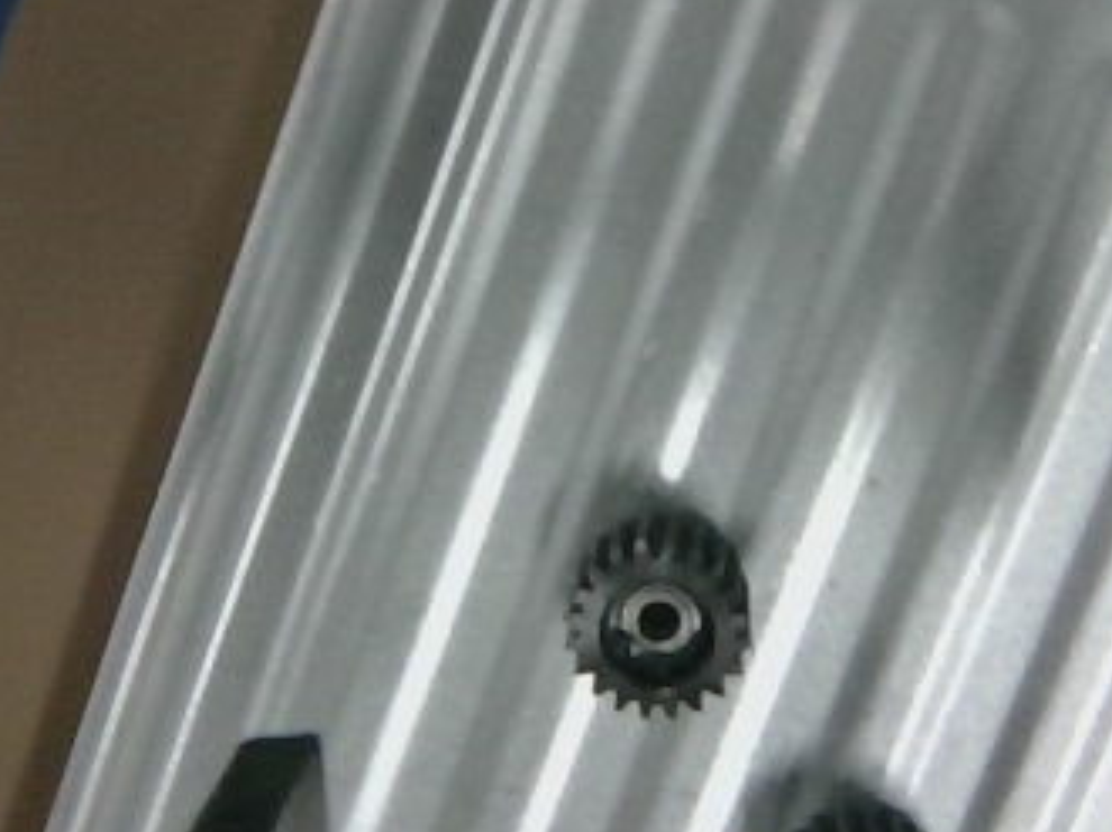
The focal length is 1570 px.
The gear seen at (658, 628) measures 2 centimeters across.
